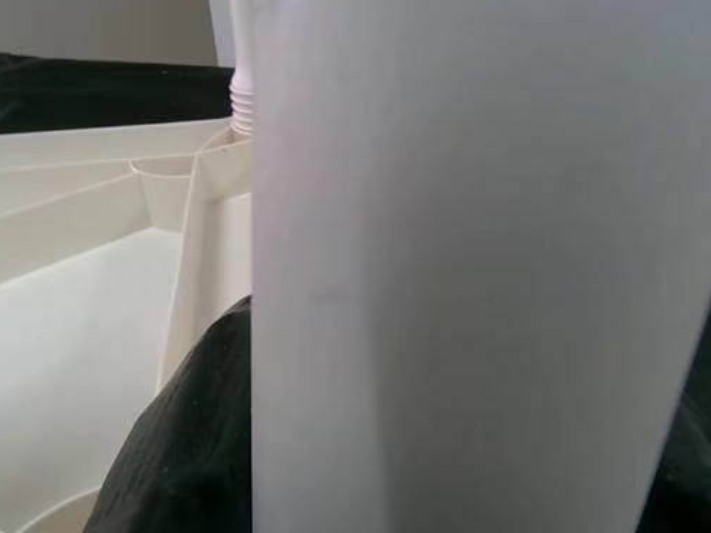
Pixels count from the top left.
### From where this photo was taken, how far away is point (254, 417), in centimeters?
6.0 cm

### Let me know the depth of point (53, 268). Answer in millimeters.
276 mm

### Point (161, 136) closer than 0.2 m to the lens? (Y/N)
N

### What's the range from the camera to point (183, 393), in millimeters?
64 mm

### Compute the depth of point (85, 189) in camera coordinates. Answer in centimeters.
30.6 cm

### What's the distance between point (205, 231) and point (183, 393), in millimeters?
241 mm

